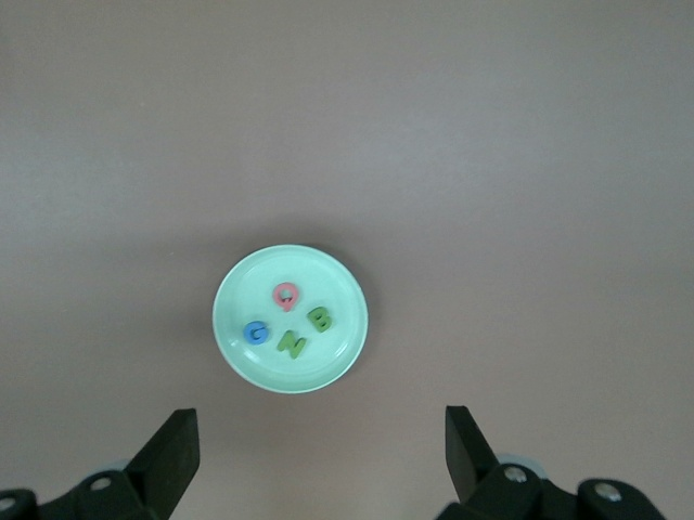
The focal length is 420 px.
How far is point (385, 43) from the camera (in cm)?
50.9
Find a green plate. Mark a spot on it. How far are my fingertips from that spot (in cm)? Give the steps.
Where the fingertips would meet: pixel (321, 414), depth ≈ 16.4 cm
Green plate: pixel (307, 340), depth ≈ 56.6 cm
Forward = object depth − fingertip depth = 56.6 − 16.4 = 40.2 cm
Right of the fingertips ≈ -4.6 cm
Down from the fingertips ≈ 4.7 cm
Straight-line distance = √(forward² + right² + down²) = √(40.2² + (-4.6)² + 4.7²) = 40.7 cm
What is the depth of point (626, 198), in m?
0.535
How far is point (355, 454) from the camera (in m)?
0.598
